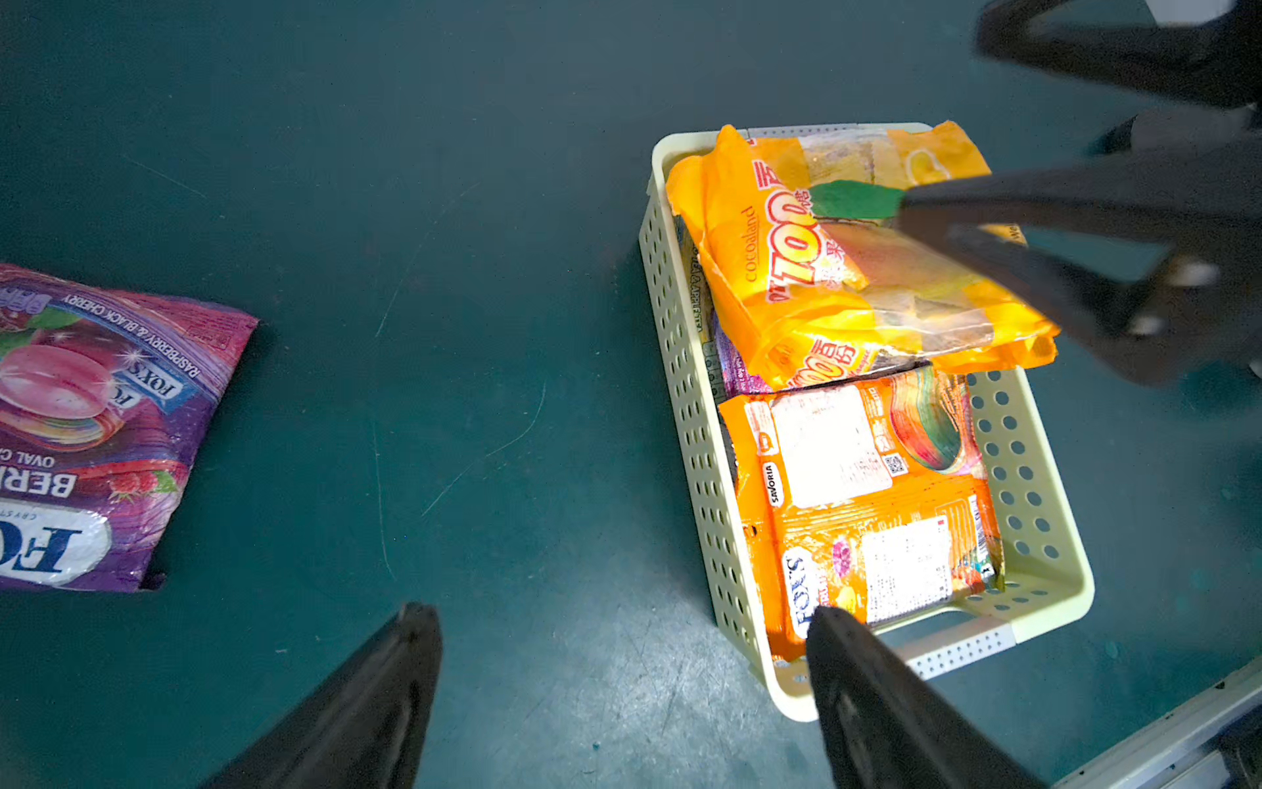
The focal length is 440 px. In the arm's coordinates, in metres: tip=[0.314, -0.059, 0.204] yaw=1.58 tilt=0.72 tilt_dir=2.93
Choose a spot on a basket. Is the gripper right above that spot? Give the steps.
Basket: pixel (1049, 593)
Spot straight below the gripper: (564, 541)
Offset right in the picture ≈ 0.281 m
Offset up in the picture ≈ -0.027 m
Picture right, in the arm's axes = (cos(yaw), sin(yaw)) = (cos(1.58), sin(1.58)) = (-0.009, 1.000)
Picture up, in the arm's axes = (-sin(yaw), cos(yaw)) = (-1.000, -0.009)
Move = offset right × picture right + offset up × picture up = 0.281 × (-0.009, 1.000) + (-0.027) × (-1.000, -0.009) = (0.024, 0.281) m
Goal = tip + move = (0.314, -0.059) + (0.024, 0.281) = (0.338, 0.222) m
Length of the move = √(0.024² + 0.281²) = 0.282 m
Lined up (within 0.02 m)? 0.282 ≥ 0.02, so no
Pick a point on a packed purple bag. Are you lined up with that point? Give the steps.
Packed purple bag: pixel (116, 365)
Spot straight below the gripper: (564, 541)
Offset right in the picture ≈ -0.239 m
Offset up in the picture ≈ 0.088 m
Picture right, in the arm's axes = (cos(yaw), sin(yaw)) = (cos(1.58), sin(1.58)) = (-0.009, 1.000)
Picture up, in the arm's axes = (-sin(yaw), cos(yaw)) = (-1.000, -0.009)
Move = offset right × picture right + offset up × picture up = -0.239 × (-0.009, 1.000) + 0.088 × (-1.000, -0.009) = (-0.086, -0.240) m
Goal = tip + move = (0.314, -0.059) + (-0.086, -0.240) = (0.228, -0.299) m
Length of the move = √((-0.086)² + (-0.240)²) = 0.255 m
Lined up (within 0.02 m)? 0.255 ≥ 0.02, so no
